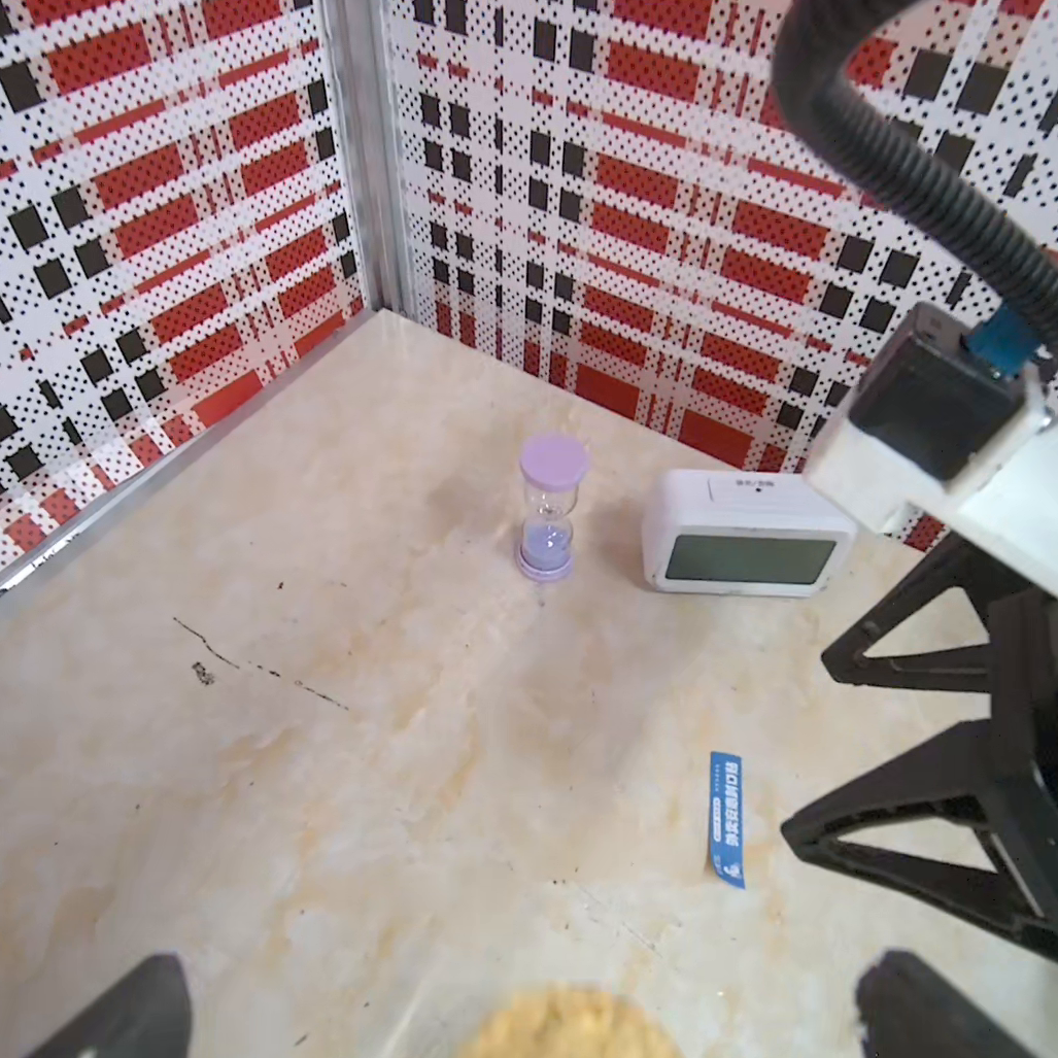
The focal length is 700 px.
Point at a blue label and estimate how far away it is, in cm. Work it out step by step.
Location: (729, 810)
Edge pixels: (725, 754), (726, 881)
Apparent size = √((726 − 725)² + (881 − 754)²) = 127 px
True size ≈ 7.3 cm
Distance = focal length × true size ÷ apparent size = 700 × 7.3 ÷ 127 = 40.2 cm
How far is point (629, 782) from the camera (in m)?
0.43
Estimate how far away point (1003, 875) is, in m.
0.20
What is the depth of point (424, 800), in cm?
42.3
